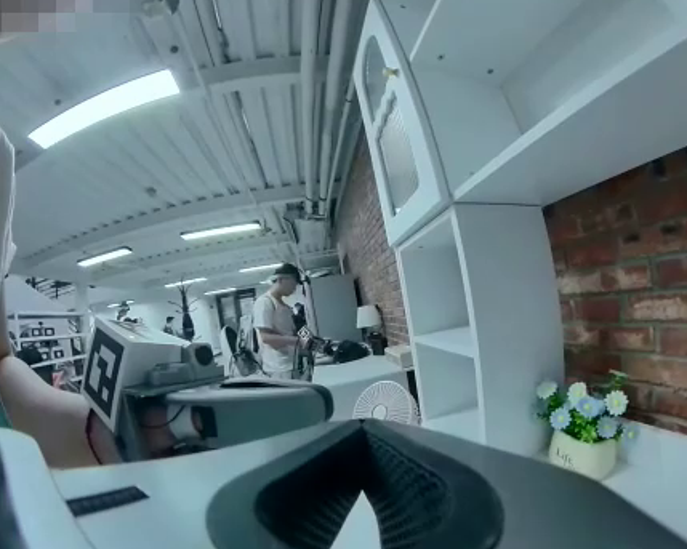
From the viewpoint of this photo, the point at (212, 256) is 3.84 m away.
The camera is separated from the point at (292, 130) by 2.35 m.
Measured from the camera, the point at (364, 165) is 2.01 m away.
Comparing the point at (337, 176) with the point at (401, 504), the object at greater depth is the point at (337, 176).
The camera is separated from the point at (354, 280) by 2.85 m.
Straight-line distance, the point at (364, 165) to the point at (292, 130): 0.95 m.
